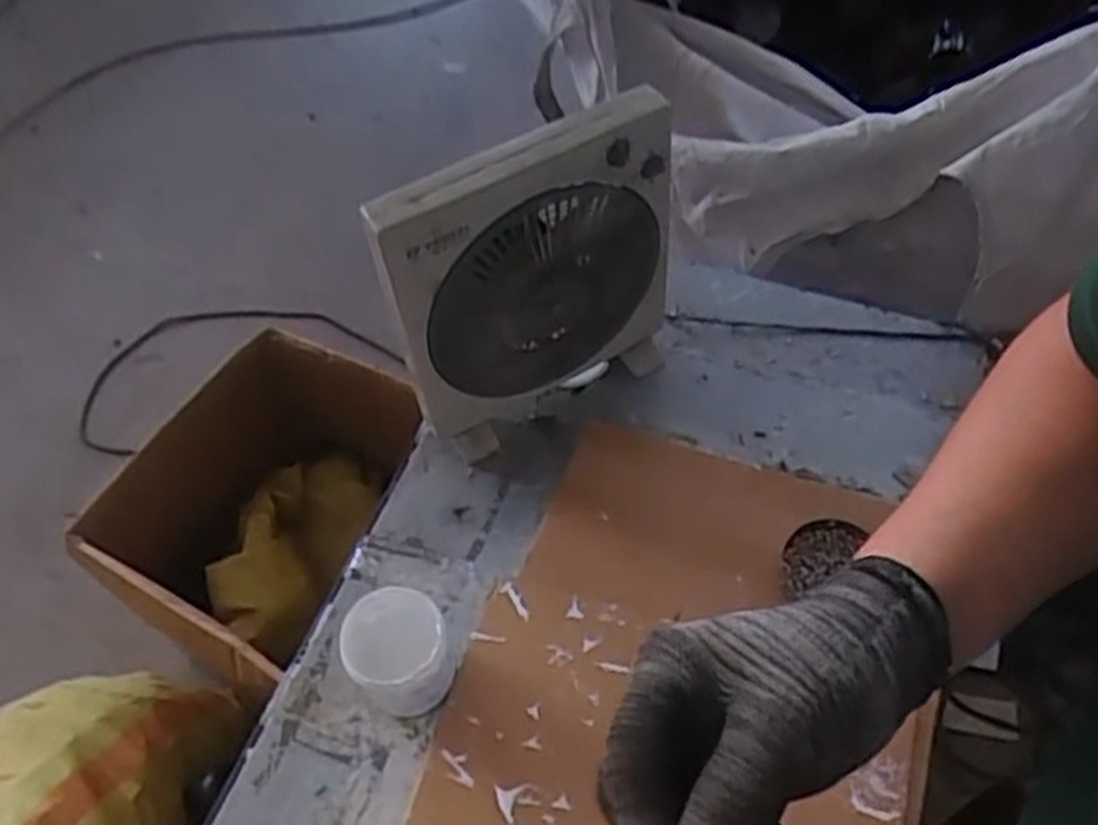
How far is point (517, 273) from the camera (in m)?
0.935
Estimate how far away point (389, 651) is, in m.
0.845
